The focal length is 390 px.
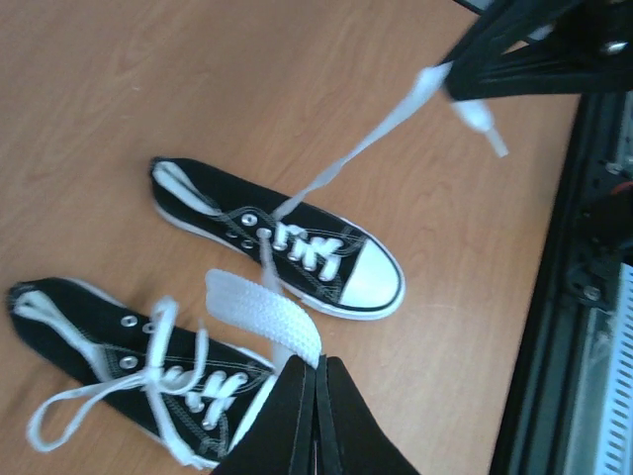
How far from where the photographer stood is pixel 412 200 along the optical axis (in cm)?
43.4

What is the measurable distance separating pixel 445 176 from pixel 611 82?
293 mm

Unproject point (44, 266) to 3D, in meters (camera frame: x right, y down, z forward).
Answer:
(-0.236, 0.024, 0.337)

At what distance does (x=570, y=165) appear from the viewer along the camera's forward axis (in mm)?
495

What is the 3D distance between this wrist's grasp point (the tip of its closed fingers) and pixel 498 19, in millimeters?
153

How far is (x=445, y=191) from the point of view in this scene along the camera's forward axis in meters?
0.447

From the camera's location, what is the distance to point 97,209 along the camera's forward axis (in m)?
0.360

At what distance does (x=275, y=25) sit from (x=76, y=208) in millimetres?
310

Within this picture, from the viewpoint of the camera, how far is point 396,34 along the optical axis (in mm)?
504

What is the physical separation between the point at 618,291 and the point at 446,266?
216mm

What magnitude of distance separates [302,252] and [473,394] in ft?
0.746

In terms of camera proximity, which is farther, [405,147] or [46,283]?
[405,147]

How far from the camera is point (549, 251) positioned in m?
0.451

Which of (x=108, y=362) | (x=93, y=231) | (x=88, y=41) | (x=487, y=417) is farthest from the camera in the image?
(x=88, y=41)

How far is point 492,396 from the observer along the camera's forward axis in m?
0.387

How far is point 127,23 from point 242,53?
13.0 cm

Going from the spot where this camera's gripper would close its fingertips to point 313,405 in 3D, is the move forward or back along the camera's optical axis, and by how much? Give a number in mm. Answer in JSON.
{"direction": "back", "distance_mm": 21}

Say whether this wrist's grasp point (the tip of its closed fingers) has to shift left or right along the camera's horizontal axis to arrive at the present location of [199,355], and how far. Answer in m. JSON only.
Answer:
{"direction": "left", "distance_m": 0.088}

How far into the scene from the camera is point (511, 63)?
174 millimetres

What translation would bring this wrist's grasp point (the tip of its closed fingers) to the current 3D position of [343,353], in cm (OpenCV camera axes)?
(2.9, 7.4, 27.3)

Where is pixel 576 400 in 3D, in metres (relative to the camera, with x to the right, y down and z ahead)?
(0.278, 0.170, 0.404)

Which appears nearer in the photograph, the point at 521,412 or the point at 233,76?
the point at 521,412

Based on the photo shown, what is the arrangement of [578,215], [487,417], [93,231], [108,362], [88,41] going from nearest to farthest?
[108,362] → [93,231] → [487,417] → [88,41] → [578,215]

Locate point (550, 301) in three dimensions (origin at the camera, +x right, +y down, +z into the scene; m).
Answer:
(0.267, 0.069, 0.431)

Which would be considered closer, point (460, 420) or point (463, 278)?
point (460, 420)

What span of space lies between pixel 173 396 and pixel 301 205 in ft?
0.642

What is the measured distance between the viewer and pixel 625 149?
52.9 centimetres
